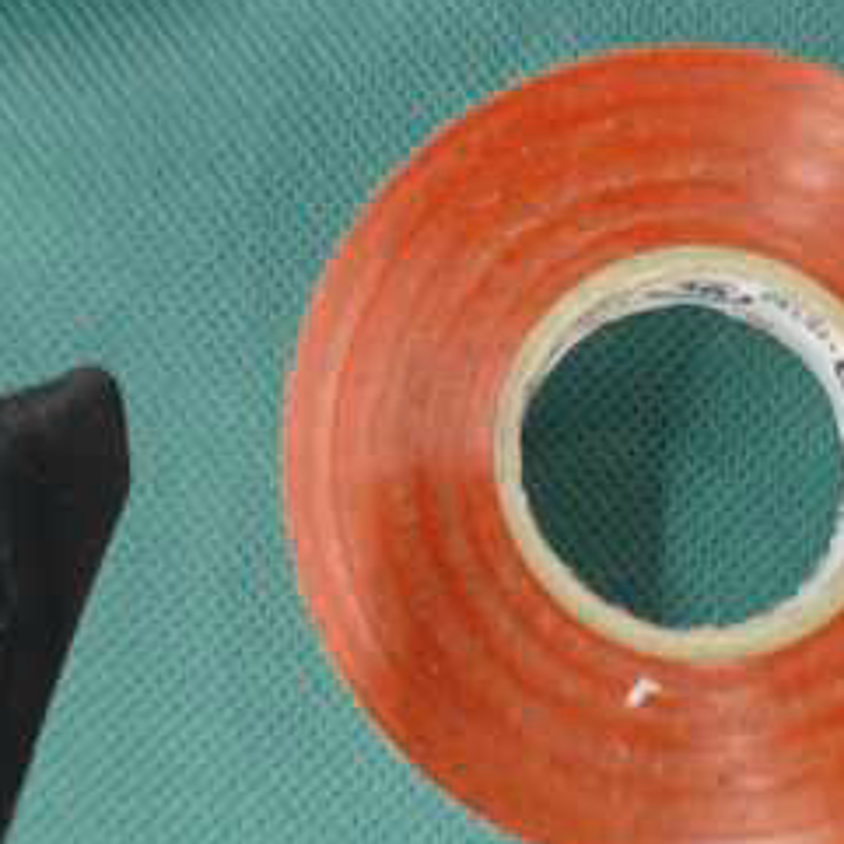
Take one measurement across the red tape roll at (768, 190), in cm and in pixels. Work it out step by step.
True size ≈ 7.2 cm
Edge pixels: (526, 837), (822, 69)
Size in the image = sqrt((822 - 526)^2 + (837 - 69)^2) = 823 px
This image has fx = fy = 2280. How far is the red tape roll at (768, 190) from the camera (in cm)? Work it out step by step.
Distance = focal length * true size / size in the image = 2280 * 7.2 / 823 = 19.9 cm
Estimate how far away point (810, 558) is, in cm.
21.3
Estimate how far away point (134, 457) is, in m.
0.213
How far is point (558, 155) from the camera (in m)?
0.202
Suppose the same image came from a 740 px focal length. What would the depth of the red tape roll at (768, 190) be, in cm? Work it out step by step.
Distance = focal length * true size / size in the image = 740 * 7.2 / 823 = 6.5 cm
